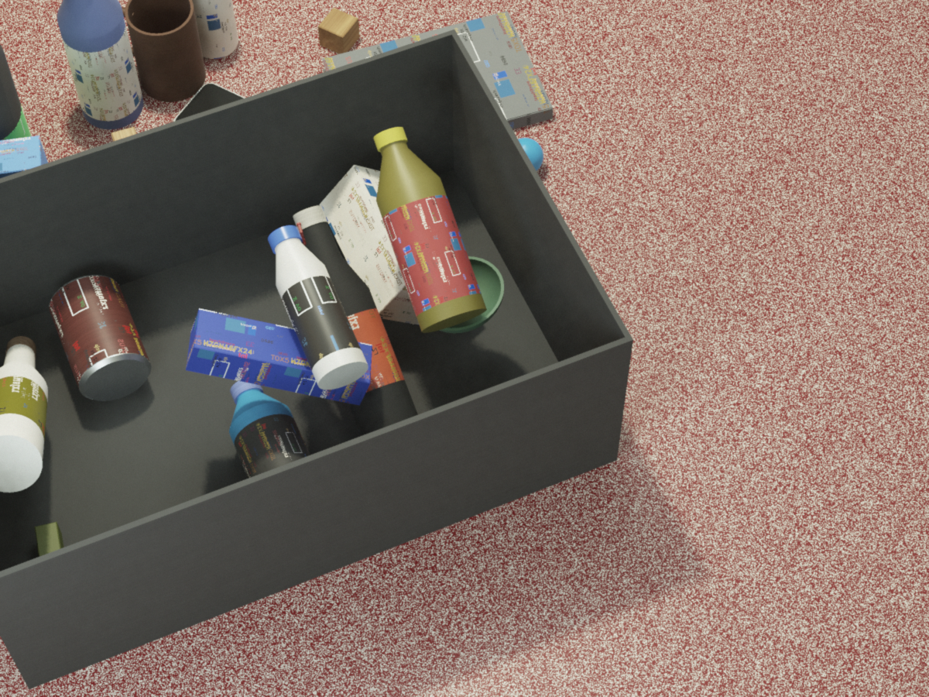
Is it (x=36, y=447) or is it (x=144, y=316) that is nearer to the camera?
(x=36, y=447)

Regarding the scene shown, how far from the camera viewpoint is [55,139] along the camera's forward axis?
203.5 centimetres

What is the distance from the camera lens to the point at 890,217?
1973mm

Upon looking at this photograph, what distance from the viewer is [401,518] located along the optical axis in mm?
1723

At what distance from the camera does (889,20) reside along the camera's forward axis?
2.12m

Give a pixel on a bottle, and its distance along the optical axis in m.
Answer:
(21, 417), 1.687 m

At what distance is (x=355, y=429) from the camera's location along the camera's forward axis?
6.010 feet

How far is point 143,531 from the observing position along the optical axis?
60.80 inches

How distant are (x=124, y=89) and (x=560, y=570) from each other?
0.72 m

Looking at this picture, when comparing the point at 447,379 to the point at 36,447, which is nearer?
the point at 36,447

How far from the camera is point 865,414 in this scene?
6.043 ft

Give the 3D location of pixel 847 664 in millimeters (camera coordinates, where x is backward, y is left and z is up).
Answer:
(-1699, -354, -291)

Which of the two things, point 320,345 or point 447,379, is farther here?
point 447,379

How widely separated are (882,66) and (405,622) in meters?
0.86

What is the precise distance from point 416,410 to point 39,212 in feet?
1.35

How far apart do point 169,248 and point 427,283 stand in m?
0.34

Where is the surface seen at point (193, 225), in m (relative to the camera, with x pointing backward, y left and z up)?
(-1.897, 0.279, 0.127)

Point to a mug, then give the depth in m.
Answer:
(166, 48), 1.989 m

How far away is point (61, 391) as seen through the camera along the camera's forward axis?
1.86 metres
